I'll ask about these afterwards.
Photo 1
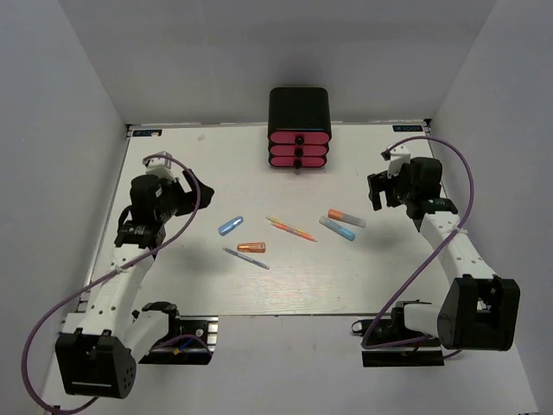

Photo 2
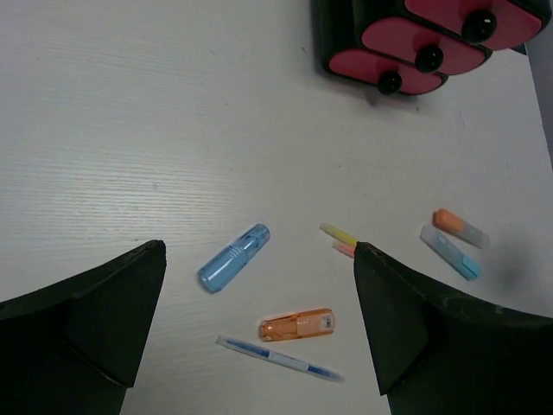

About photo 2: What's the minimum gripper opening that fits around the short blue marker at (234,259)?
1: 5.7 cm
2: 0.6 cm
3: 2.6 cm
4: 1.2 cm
3
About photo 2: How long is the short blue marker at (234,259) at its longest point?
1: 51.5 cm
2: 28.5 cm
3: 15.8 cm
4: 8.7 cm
4
